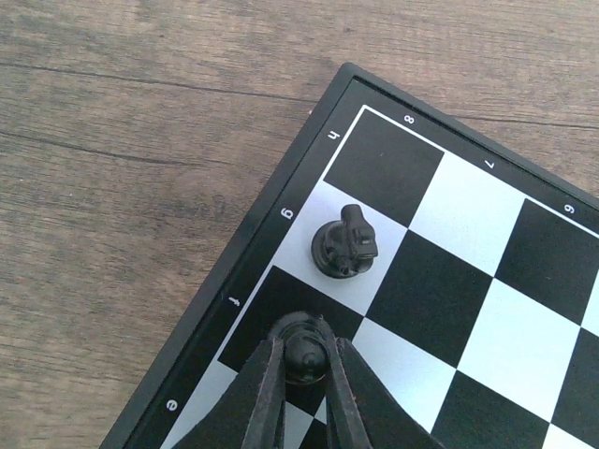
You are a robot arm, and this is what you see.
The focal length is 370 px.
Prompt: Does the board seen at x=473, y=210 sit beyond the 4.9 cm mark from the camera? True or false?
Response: true

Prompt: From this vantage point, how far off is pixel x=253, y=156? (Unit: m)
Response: Around 0.137 m.

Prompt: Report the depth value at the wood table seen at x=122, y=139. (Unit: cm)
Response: Somewhere near 13.4 cm.

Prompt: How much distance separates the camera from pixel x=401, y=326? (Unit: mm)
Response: Approximately 110 mm.

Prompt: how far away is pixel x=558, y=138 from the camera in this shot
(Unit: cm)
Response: Depth: 15.1 cm.

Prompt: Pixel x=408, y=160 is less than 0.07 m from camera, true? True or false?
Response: false

